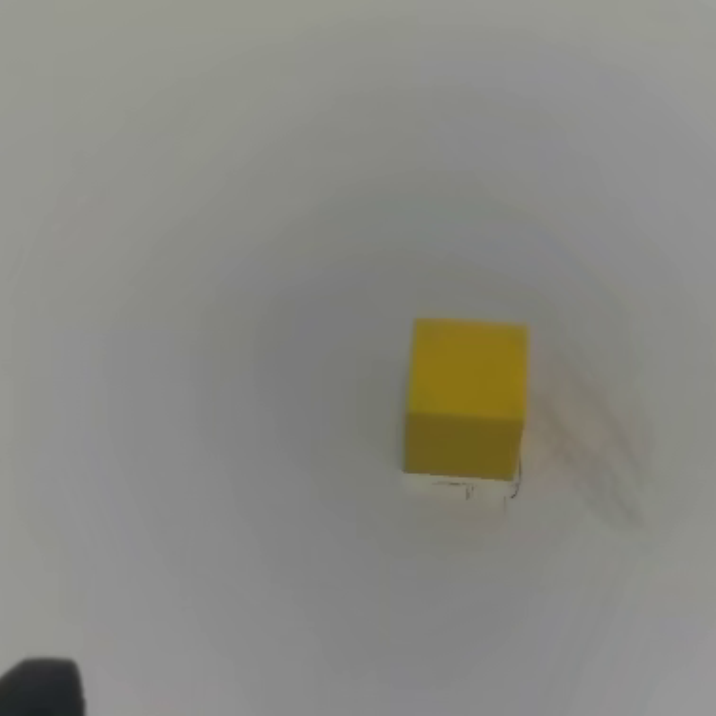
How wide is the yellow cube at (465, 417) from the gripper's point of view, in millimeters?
34 mm.

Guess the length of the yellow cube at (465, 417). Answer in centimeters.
5.0 cm.

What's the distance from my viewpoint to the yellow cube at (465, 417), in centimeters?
32.8 cm.

